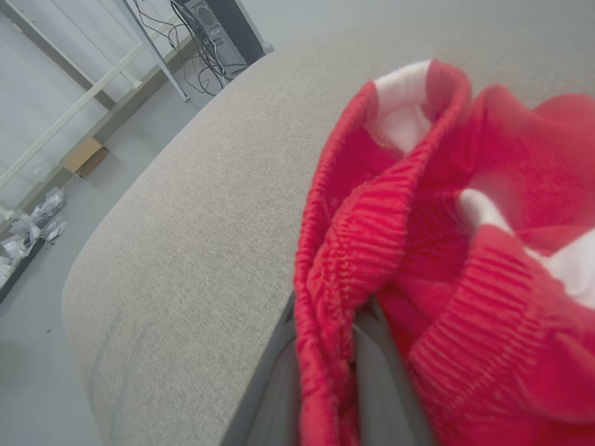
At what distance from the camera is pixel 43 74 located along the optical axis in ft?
4.22

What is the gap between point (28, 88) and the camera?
4.159ft

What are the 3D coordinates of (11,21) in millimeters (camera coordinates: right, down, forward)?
(-1100, -773, 1188)

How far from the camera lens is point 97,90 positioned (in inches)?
54.24

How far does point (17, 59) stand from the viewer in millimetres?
1232

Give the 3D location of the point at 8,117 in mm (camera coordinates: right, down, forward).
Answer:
(-1138, -417, 1250)

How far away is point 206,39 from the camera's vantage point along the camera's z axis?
1076 mm

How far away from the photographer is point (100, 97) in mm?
1395

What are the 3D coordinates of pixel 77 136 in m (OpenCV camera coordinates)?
(-0.952, -0.375, 1.380)

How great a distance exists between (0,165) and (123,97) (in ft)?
1.79

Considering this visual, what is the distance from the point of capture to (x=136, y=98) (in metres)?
1.45

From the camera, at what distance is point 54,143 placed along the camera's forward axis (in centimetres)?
133.9

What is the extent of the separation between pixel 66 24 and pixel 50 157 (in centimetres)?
54.9

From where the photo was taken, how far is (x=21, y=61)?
4.060 ft
